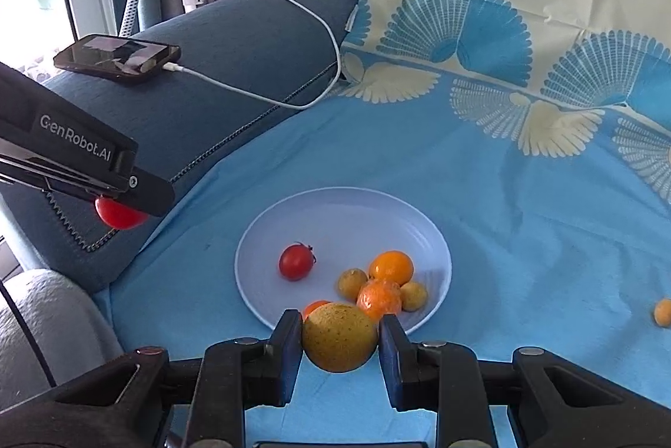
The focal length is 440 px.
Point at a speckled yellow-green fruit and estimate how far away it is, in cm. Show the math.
Location: (341, 339)
Edge pixels: (315, 364), (361, 311)
Span in the image = √((361 - 315)² + (364 - 311)²) = 70 px
True span ≈ 2.0 cm
Distance = focal length × true span / span in the image = 440 × 2.0 / 70 = 12.6 cm
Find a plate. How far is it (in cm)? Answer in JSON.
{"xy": [347, 224], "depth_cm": 44.5}
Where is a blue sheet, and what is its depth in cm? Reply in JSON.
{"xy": [567, 251], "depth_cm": 42.1}
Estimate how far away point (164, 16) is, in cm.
90.9
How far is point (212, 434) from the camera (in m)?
0.062
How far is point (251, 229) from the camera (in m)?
0.416
